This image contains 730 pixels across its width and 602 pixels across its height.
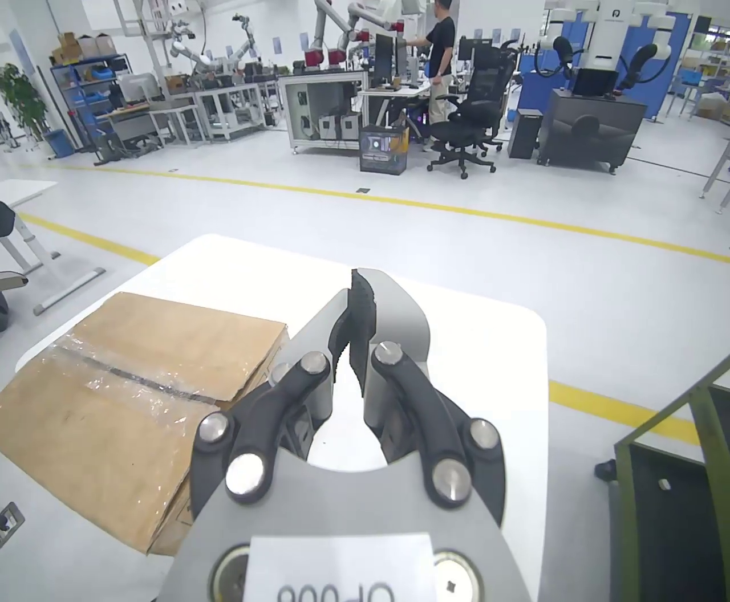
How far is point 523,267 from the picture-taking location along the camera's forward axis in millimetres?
1639

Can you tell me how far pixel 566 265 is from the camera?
1.62 m

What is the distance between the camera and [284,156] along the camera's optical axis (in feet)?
12.05

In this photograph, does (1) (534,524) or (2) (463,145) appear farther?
(2) (463,145)

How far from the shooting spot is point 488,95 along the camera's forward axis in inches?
99.85

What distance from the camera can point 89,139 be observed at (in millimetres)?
4225

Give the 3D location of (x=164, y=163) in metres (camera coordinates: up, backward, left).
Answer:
(1.891, -3.895, 2.682)

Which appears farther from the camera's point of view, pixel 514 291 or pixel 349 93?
pixel 349 93

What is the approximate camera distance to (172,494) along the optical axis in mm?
221

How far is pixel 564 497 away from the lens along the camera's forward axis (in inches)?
30.77

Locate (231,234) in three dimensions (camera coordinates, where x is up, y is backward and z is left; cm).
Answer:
(46.7, -217.0, 94.1)

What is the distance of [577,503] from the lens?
30.17 inches

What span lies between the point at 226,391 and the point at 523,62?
476.8cm

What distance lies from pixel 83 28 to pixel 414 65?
5186 millimetres

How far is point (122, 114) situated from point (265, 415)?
583.7 cm

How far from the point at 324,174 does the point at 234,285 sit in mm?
2694

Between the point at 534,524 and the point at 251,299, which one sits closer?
the point at 534,524
